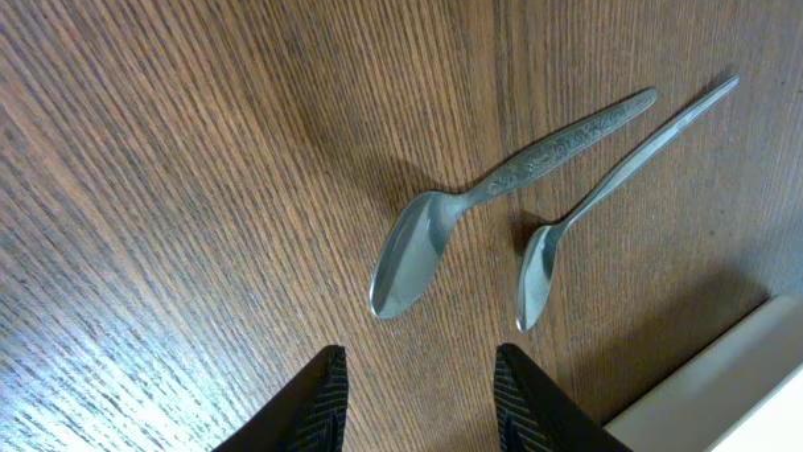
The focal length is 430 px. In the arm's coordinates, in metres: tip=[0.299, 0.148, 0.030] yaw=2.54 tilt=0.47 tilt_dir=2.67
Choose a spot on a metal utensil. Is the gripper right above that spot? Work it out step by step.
Metal utensil: at (542, 251)
Spot straight below the gripper: (374, 302)
Gap right in the picture ≈ 0.066 m
Gap up in the picture ≈ -0.003 m
Picture right, in the arm's axes = (cos(yaw), sin(yaw)) = (cos(2.54), sin(2.54)) = (-0.824, 0.566)
Picture up, in the arm's axes = (-sin(yaw), cos(yaw)) = (-0.566, -0.824)
Move = gap right × picture right + gap up × picture up = 0.066 × (-0.824, 0.566) + (-0.003) × (-0.566, -0.824) = (-0.053, 0.040) m
Goal = tip + move = (0.299, 0.148) + (-0.053, 0.040) = (0.246, 0.188) m
Length of the move = √((-0.053)² + 0.040²) = 0.066 m
Lined up (within 0.02 m)? 0.066 ≥ 0.02, so no
